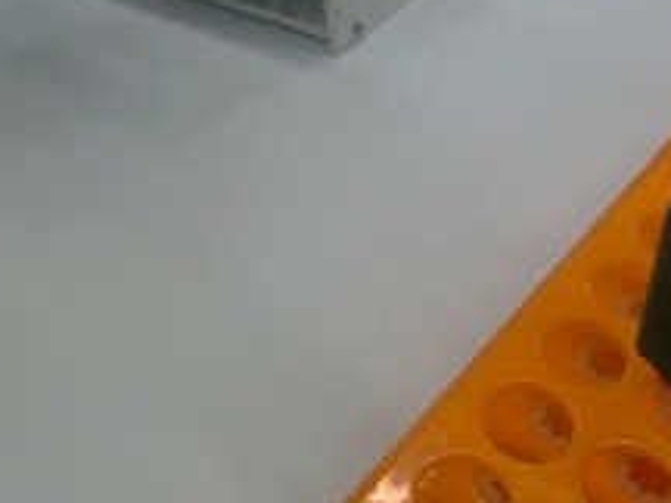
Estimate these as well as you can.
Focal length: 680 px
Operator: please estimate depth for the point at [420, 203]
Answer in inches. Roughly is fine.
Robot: ~10 in
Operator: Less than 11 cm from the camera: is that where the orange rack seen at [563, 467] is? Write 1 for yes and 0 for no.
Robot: 0
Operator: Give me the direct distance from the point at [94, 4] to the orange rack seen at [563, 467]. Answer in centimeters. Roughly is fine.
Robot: ~39 cm
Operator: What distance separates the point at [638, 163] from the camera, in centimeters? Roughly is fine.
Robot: ~27 cm
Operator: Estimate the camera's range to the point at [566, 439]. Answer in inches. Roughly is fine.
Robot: ~6 in
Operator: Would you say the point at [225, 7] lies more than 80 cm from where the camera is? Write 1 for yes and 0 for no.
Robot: 0
